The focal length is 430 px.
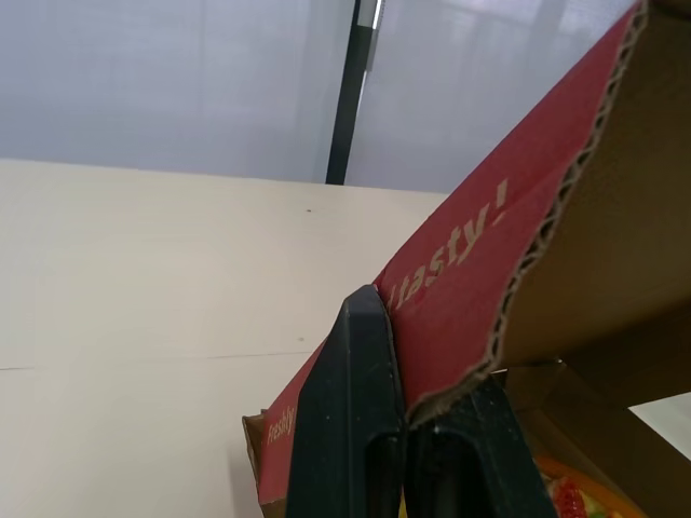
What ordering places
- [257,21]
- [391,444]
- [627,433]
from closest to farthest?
[391,444] → [627,433] → [257,21]

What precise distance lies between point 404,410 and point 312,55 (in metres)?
0.73

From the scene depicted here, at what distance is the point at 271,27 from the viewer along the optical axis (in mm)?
659

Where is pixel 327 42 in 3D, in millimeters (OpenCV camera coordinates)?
(-31, -356, 694)

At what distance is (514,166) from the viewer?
0.211 feet

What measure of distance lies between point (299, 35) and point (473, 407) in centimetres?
72.9

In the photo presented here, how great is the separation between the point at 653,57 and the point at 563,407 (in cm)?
27.8

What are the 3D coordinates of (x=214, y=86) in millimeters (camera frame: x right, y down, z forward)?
(-215, -280, 686)

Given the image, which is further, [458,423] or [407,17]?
[407,17]

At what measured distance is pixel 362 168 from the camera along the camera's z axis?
0.84 m

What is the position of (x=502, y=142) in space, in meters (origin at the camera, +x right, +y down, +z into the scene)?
(0.026, -0.019, 0.070)

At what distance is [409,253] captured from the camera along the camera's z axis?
3.25 inches

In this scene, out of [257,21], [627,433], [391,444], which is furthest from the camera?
[257,21]

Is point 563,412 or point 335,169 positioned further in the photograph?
point 335,169

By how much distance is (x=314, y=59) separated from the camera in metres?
0.71

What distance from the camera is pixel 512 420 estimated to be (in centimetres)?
6.2

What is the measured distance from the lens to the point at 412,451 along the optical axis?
61 mm

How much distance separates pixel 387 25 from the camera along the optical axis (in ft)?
2.30

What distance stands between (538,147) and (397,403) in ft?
0.14

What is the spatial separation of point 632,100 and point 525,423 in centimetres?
27.1

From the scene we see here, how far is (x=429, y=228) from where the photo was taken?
0.260 ft

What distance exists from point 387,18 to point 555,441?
0.67 m

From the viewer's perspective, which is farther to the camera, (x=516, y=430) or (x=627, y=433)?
(x=627, y=433)
